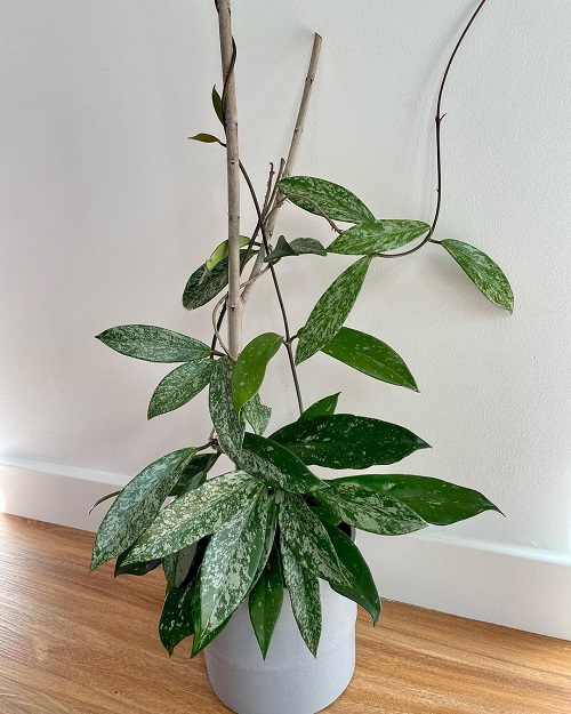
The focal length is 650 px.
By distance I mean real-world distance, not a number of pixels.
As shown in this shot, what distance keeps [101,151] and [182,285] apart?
266mm

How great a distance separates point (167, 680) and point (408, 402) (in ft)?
1.86

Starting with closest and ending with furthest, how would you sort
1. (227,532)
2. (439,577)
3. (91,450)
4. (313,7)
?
(227,532)
(313,7)
(439,577)
(91,450)

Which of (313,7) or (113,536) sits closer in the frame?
(113,536)

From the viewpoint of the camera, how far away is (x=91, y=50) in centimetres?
106

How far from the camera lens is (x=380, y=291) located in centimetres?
100

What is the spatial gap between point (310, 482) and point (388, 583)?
568 mm

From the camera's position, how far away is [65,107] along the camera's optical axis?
111 centimetres

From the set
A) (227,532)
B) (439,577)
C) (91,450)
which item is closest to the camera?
(227,532)

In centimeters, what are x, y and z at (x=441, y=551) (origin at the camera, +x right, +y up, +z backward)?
(26, -32, -108)

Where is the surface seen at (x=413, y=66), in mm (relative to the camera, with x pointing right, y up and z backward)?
(175, 396, -885)

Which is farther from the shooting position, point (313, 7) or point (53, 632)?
point (53, 632)

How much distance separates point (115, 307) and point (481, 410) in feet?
2.21

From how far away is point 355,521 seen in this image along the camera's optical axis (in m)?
0.70

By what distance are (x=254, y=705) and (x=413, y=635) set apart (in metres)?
0.30

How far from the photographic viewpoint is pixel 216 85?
99 cm

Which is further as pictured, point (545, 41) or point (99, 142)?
point (99, 142)

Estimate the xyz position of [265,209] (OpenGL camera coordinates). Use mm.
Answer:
(-27, 200, -882)

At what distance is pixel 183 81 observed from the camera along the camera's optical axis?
1.02 m

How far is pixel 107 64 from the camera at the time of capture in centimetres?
106

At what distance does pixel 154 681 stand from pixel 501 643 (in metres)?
0.55

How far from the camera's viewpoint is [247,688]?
2.93 ft

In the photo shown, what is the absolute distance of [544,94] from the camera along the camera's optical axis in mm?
841
